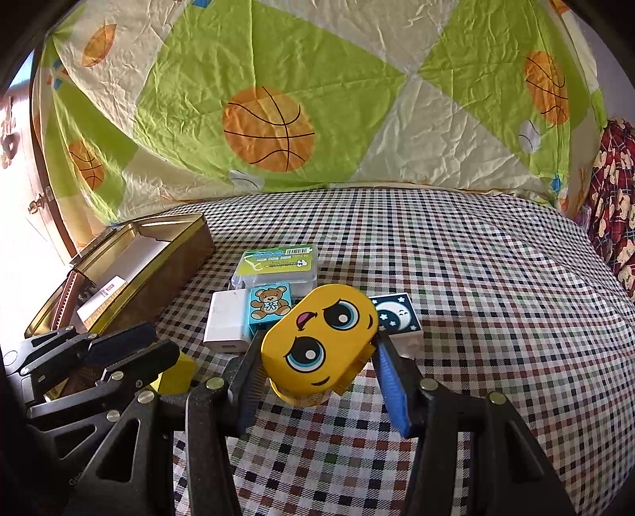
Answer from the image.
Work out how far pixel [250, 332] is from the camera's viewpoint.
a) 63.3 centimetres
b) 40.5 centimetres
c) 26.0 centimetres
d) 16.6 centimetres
d

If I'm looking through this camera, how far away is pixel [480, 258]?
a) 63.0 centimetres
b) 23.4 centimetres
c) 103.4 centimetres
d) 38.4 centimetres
b

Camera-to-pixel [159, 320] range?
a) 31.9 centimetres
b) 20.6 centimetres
b

